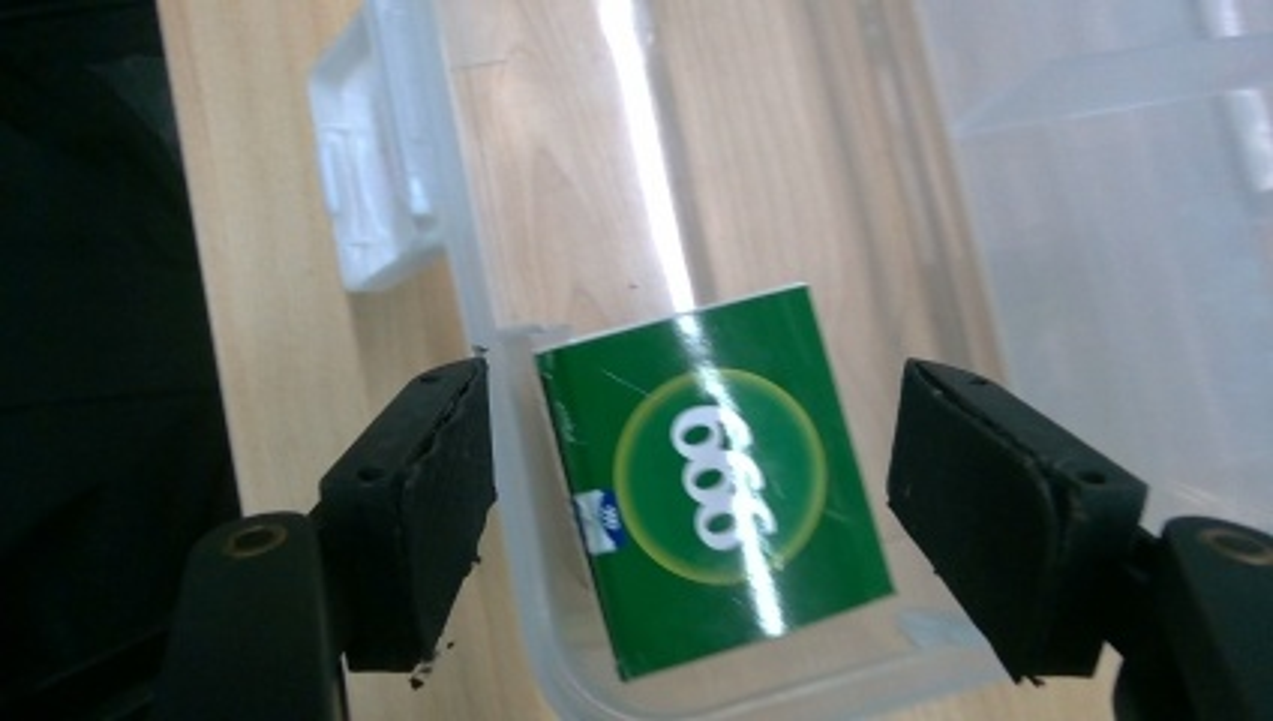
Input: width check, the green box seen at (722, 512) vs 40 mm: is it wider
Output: yes
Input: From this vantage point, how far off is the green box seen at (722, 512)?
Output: 165 mm
